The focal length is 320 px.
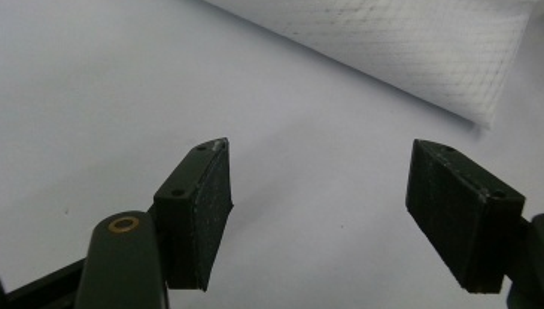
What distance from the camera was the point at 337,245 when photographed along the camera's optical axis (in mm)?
148

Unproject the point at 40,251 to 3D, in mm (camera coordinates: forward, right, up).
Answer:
(127, -88, -37)

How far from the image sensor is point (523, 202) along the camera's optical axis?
6.6 cm

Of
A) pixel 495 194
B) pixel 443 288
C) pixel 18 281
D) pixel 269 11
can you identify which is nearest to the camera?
pixel 495 194

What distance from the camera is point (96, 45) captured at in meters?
0.166

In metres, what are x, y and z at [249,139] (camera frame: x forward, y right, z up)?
(0.160, -0.011, 0.007)

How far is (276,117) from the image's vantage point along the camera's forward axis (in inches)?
6.63

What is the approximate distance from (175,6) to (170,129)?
3.01 inches

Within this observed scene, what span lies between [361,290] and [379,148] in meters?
0.073

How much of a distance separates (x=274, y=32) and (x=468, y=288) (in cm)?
16.0

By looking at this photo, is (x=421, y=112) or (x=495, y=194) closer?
(x=495, y=194)

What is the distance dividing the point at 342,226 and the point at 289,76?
0.279 feet

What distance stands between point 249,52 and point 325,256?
0.376 ft

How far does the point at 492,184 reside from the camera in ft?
0.236

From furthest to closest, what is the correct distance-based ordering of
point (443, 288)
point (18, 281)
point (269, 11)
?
point (269, 11) > point (443, 288) > point (18, 281)

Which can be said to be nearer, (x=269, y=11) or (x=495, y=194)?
(x=495, y=194)

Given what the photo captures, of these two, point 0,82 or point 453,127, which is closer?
point 0,82

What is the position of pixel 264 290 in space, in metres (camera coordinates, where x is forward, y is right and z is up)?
(0.135, -0.003, -0.057)

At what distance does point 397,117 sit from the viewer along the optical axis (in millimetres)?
184

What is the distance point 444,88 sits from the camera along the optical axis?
180 mm

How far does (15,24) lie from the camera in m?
0.162

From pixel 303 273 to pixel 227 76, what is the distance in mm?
105

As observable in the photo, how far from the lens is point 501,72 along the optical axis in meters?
0.179
